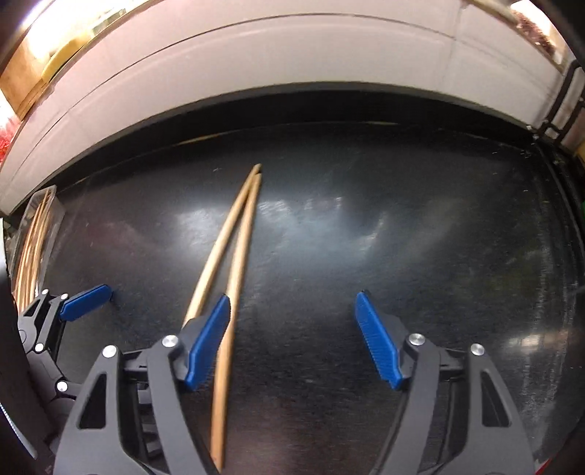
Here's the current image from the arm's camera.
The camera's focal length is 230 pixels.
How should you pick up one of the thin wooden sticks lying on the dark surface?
Close the fingers gently across the stick near its middle so it stays balanced and doesn't snap or roll away.
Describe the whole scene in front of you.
Two thin, light wooden sticks lie close together on a shiny dark surface with a pale curved border behind it. Dark gripper fingers with blue tips reach in from the bottom, and a clear container holding more sticks stands at the left edge.
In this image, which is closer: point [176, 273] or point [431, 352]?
point [431, 352]
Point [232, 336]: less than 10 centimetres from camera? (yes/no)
No
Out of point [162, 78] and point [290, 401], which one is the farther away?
point [162, 78]
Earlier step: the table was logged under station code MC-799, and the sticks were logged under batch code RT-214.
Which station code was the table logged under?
MC-799
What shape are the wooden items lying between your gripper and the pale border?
They are long, thin and straight, like slender rods.
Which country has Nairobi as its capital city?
Kenya
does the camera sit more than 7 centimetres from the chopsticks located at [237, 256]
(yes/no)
Yes
